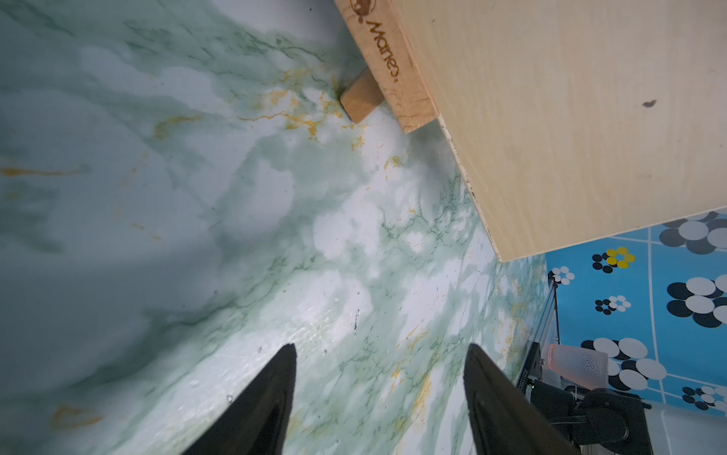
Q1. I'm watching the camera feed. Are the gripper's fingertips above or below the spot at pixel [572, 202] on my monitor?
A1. below

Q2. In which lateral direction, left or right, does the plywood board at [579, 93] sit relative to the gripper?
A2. right

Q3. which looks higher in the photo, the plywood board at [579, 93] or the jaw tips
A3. the plywood board at [579, 93]

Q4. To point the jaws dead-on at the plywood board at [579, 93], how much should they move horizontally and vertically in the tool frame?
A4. right by 10.5 centimeters, up by 8.1 centimeters

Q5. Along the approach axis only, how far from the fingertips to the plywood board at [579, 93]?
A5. 8.1 centimeters

